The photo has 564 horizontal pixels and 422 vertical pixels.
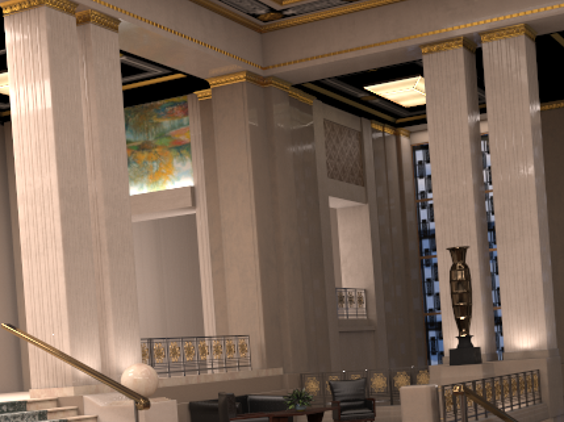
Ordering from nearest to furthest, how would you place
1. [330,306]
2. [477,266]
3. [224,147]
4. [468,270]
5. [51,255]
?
[51,255]
[468,270]
[477,266]
[224,147]
[330,306]

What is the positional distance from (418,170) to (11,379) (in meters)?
11.0

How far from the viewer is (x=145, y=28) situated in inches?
701

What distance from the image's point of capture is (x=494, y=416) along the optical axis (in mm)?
16002

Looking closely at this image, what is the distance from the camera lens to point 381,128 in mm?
26798

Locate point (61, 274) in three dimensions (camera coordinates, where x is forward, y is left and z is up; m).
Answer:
(15.32, 2.94, -0.83)

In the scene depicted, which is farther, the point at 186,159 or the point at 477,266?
the point at 186,159

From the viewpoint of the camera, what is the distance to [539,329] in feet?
62.2

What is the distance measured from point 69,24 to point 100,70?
86 centimetres

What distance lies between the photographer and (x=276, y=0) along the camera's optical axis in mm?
20122

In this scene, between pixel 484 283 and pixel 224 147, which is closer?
pixel 484 283

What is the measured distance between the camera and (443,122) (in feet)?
65.5

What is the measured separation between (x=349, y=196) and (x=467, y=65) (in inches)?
212

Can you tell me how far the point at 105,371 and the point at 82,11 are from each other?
16.7 ft

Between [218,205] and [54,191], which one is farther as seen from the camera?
[218,205]

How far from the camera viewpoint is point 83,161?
1605cm

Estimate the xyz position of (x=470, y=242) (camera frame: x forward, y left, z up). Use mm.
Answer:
(19590, -3114, -547)

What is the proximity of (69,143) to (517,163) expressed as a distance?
7586 mm

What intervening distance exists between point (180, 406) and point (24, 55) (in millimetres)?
5556

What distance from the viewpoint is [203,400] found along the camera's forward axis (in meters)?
18.0

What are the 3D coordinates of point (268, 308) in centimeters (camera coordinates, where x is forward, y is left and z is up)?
(2063, 23, -173)

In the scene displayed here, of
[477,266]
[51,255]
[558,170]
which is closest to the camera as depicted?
[51,255]

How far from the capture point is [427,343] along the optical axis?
1080 inches
